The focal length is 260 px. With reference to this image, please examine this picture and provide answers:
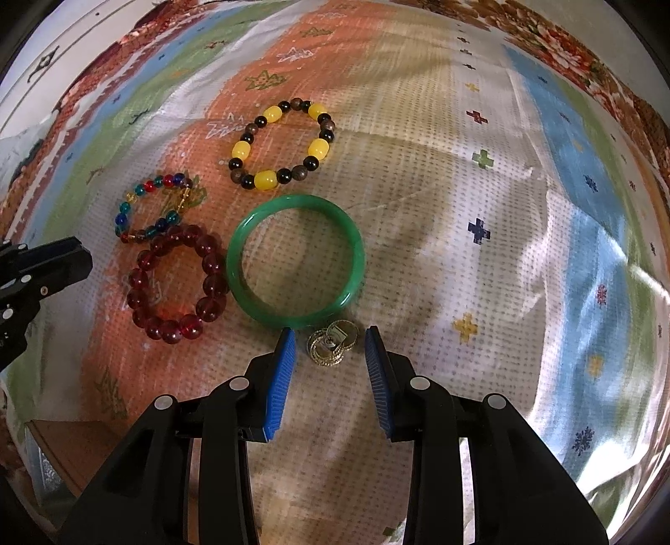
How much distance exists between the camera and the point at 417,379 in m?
0.077

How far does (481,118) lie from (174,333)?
0.264m

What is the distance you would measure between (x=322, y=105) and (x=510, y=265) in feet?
0.553

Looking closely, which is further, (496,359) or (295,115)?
(295,115)

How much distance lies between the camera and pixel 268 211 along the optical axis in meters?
0.139

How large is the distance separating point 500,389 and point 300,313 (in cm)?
11.3

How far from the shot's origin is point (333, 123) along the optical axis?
15.1cm

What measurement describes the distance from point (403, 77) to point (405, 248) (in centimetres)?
16.9

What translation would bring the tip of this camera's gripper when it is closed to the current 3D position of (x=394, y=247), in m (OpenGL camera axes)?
(0.030, 0.050, -0.002)

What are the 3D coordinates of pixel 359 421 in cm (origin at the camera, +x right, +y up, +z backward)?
(1.2, -6.9, -10.7)

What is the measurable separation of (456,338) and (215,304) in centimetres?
12.3

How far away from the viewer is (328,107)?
162mm

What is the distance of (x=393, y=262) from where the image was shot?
129mm

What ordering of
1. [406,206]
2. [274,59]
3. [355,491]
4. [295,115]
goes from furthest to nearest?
1. [274,59]
2. [295,115]
3. [406,206]
4. [355,491]

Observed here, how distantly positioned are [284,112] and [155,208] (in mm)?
117

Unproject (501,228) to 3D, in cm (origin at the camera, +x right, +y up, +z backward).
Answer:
(10.1, 2.8, -13.1)

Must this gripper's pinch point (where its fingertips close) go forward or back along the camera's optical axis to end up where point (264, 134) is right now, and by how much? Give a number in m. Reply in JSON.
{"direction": "forward", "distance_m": 0.029}

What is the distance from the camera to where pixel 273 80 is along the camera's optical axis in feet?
0.593

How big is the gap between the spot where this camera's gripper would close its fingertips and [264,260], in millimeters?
58

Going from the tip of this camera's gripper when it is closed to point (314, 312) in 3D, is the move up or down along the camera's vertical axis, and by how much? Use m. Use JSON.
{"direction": "up", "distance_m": 0.018}

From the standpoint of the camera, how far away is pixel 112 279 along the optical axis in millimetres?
129

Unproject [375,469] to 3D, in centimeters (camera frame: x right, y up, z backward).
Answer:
(2.0, -9.3, -9.7)

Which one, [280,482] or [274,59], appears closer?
[280,482]

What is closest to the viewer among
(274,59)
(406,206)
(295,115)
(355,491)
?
(355,491)

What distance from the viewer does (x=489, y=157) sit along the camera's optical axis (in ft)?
0.473

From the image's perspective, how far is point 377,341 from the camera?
0.331 feet

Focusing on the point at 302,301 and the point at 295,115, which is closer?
the point at 302,301
